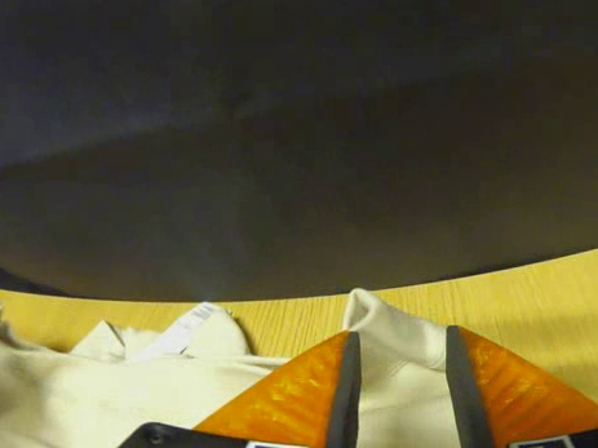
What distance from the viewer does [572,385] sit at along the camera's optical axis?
186 mm

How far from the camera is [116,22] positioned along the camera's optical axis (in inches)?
7.62

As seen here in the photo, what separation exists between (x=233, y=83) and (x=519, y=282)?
239mm

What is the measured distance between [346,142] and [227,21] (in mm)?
98

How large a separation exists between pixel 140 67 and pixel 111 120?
0.051 meters

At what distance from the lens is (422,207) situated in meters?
0.247

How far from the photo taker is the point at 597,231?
0.242 meters

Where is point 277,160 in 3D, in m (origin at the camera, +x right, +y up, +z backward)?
(-0.013, 0.041, -0.240)

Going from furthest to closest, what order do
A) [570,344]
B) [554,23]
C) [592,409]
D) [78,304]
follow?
1. [78,304]
2. [570,344]
3. [554,23]
4. [592,409]

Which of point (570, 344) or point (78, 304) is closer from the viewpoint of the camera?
point (570, 344)

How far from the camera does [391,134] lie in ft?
0.697

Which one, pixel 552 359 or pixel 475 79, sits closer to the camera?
pixel 475 79

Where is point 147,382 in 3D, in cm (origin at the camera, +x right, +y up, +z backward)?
(-12.0, -13.7, -27.9)

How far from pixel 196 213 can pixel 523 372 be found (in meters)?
0.236

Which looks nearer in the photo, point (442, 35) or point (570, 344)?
point (442, 35)

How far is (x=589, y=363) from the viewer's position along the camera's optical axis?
7.53 inches

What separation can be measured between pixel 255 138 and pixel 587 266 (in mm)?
248

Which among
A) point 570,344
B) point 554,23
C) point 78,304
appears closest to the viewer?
point 554,23

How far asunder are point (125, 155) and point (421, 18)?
0.685ft

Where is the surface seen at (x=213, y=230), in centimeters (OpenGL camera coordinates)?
(-6.2, -0.7, -29.6)

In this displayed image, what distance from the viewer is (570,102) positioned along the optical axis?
17.5 centimetres

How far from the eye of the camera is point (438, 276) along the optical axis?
29.7 centimetres

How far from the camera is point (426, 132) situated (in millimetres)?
207
